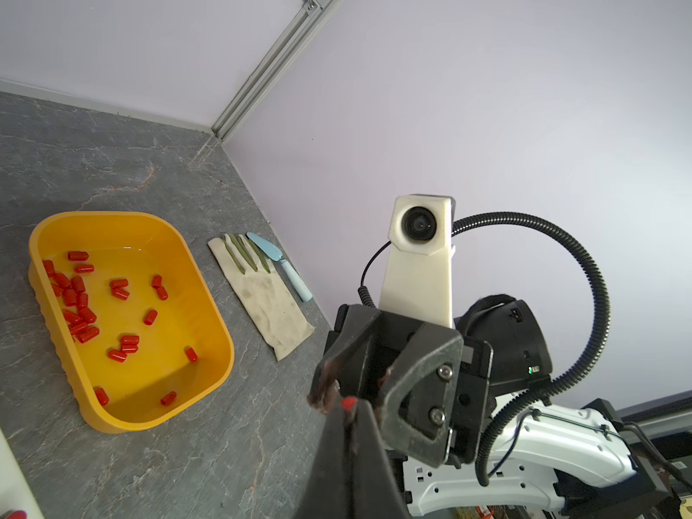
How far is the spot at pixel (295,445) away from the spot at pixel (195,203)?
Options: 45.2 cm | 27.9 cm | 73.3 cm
45.2 cm
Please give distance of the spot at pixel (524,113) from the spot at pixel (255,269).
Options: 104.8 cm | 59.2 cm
59.2 cm
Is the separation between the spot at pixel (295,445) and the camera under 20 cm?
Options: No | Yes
No
